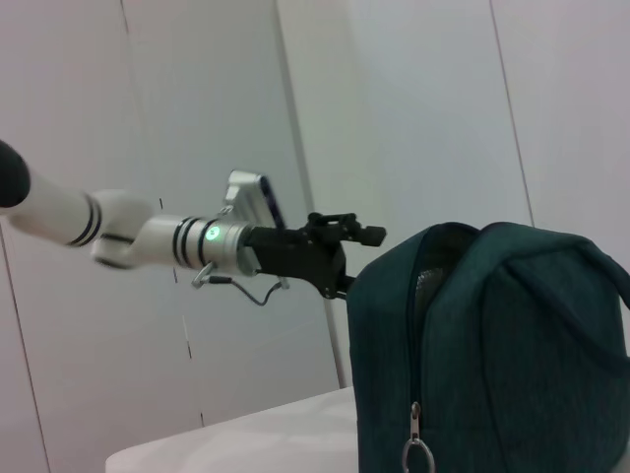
Prompt: From the camera's viewpoint, is the surface at (553, 191) closer in than the surface at (104, 63)?
Options: No | Yes
Response: Yes

Prompt: What's the range from the camera to the surface at (613, 50)?
Options: 584 mm | 1180 mm | 143 mm | 289 mm
Response: 584 mm

Prompt: what depth is the surface at (351, 126) at
Options: 589 mm | 1088 mm
Response: 1088 mm

Prompt: How much farther than the surface at (562, 48) is the surface at (61, 355) from the camera?
Options: 342 mm | 159 mm | 74 mm | 738 mm
Response: 738 mm

Prompt: How far back from the lens is the surface at (185, 57)?
Options: 786 mm | 1395 mm
Response: 1395 mm

Prompt: Please estimate how far the surface at (351, 126) lies from the surface at (562, 48).
Options: 926 mm | 493 mm
Response: 493 mm

